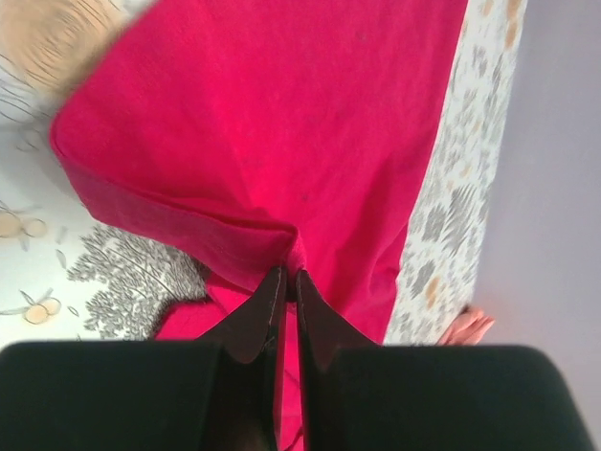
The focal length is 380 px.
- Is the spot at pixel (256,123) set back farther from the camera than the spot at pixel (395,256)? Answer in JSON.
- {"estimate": false}
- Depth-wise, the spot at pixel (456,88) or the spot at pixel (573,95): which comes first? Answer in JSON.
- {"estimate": "spot at pixel (456,88)"}
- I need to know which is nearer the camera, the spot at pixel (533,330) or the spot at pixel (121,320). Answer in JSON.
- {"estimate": "spot at pixel (121,320)"}
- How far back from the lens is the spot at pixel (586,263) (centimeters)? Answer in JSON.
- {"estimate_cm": 61.3}
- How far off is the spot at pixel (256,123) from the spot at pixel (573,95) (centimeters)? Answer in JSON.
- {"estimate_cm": 47.3}
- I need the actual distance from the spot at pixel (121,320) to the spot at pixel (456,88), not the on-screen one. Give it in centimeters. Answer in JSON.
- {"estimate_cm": 36.9}
